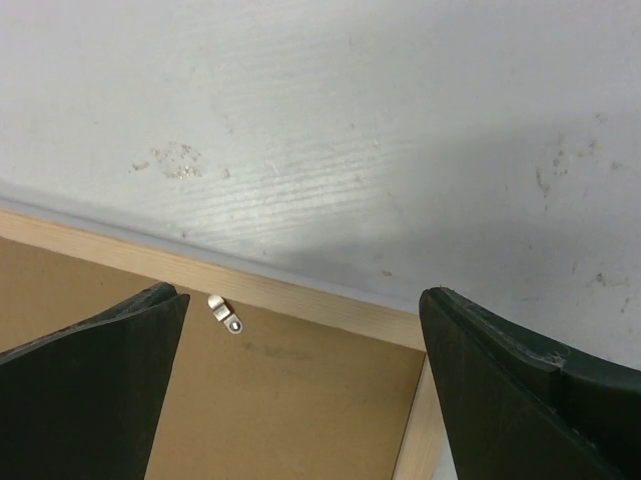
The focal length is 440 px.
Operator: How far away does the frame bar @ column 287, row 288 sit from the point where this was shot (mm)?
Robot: Its depth is about 197 millimetres.
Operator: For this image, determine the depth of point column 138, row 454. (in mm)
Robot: Estimated at 112 millimetres.
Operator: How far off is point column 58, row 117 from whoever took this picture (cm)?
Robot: I'd say 22.5 centimetres.
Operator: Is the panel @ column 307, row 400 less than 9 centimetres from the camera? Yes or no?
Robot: No.
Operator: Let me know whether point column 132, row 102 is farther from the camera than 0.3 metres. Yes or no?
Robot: No.
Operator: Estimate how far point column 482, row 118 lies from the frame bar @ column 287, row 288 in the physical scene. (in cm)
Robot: Close to 11.5 centimetres.
